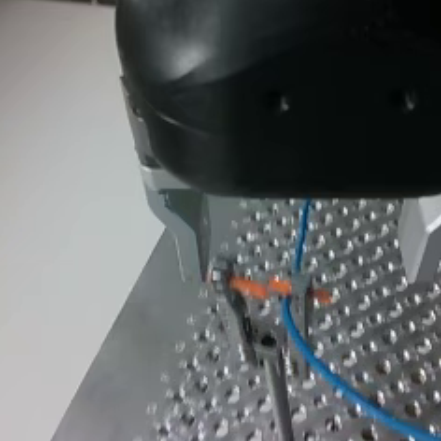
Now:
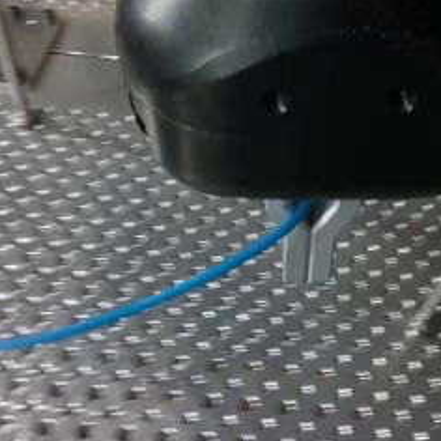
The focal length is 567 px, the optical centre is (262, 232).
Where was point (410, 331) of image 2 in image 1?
out of view
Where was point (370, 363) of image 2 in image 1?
out of view
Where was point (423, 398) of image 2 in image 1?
out of view
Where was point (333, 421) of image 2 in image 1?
out of view
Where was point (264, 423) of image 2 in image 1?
out of view
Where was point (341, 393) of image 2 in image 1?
out of view
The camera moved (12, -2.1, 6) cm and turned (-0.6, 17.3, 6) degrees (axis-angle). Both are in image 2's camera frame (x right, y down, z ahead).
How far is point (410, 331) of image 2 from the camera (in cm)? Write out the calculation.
Same point in image 1: out of view, so can't triangulate
Estimated depth: about 33.6 cm
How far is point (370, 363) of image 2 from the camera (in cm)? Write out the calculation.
Same point in image 1: out of view, so can't triangulate
Estimated depth: about 32.2 cm
